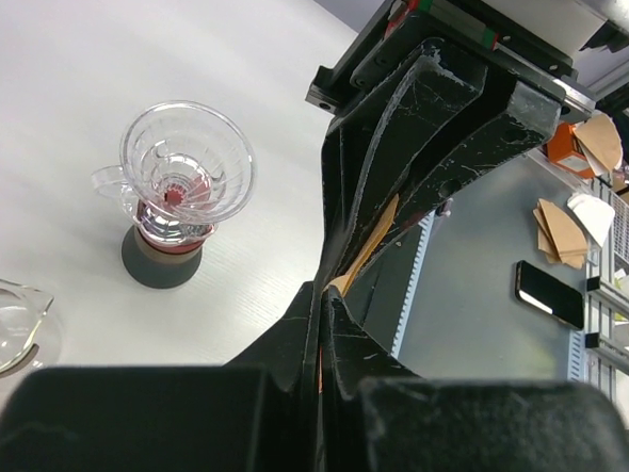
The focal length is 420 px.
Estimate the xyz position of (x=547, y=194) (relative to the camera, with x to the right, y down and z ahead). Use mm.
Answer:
(494, -88, 876)

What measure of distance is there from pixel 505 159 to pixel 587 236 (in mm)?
895

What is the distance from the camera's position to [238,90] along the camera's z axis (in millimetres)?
634

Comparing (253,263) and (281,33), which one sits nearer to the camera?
(253,263)

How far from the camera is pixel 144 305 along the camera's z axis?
0.472 m

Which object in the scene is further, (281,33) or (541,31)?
(281,33)

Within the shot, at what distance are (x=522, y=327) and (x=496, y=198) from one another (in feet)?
0.814

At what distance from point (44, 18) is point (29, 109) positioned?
140 millimetres

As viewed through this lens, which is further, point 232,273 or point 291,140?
point 291,140

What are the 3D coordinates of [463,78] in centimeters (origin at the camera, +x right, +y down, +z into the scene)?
(4.4, -4.7, 12.3)

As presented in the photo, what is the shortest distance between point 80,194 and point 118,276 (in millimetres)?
108

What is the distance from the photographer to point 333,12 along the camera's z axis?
840mm

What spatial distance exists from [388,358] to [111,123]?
55.0 cm

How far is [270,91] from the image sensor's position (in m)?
0.659

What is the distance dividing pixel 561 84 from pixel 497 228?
0.684 meters

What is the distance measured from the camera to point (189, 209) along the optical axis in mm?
361

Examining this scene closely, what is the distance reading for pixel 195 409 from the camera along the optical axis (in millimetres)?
32

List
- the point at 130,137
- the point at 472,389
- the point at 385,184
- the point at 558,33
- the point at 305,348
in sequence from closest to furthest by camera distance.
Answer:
the point at 472,389
the point at 305,348
the point at 558,33
the point at 385,184
the point at 130,137

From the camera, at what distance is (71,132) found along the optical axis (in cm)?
50.5

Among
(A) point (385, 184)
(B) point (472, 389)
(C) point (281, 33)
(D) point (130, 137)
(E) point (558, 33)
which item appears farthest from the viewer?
(C) point (281, 33)

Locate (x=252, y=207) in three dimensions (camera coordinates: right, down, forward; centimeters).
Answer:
(-8.6, -3.9, 57.5)

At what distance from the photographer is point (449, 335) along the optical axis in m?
0.639

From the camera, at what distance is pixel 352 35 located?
31.24 inches
